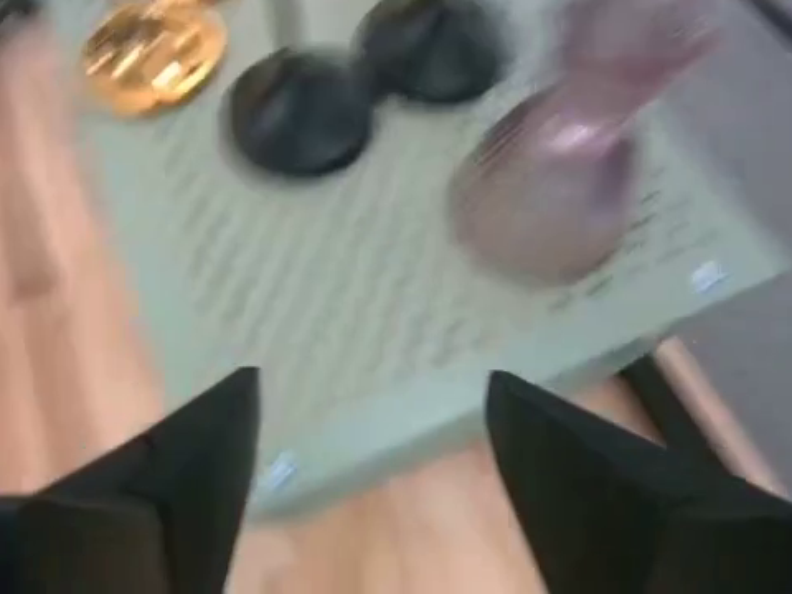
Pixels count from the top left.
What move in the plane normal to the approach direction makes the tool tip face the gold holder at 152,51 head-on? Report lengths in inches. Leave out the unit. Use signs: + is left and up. [+3.5, +3.0]
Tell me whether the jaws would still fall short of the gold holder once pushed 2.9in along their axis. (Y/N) Y
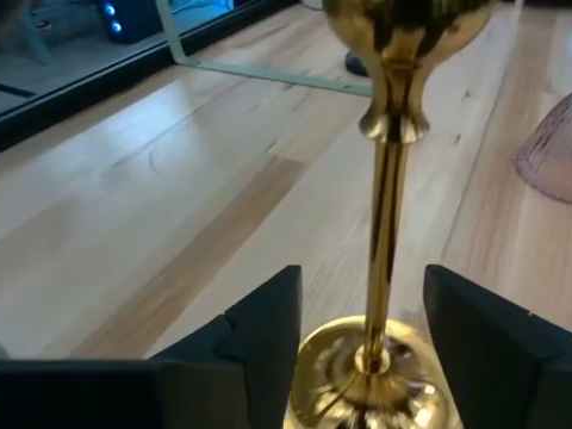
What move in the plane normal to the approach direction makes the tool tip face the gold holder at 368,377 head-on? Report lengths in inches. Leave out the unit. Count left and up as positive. [-0.1, -1.6]
